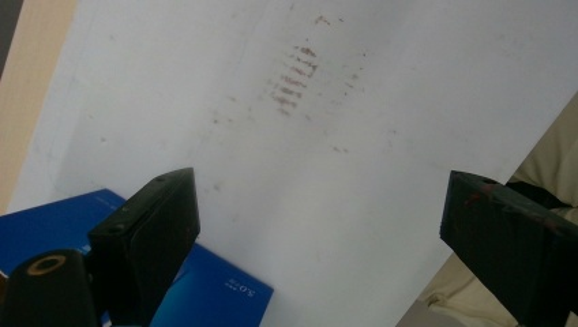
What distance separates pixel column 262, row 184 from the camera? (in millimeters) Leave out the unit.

341

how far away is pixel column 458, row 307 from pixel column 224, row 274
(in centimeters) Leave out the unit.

35.2

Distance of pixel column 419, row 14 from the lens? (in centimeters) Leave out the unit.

28.8

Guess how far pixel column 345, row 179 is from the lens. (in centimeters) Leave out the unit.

32.7

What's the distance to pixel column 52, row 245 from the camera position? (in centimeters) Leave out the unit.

25.0

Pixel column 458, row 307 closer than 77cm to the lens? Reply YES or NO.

YES

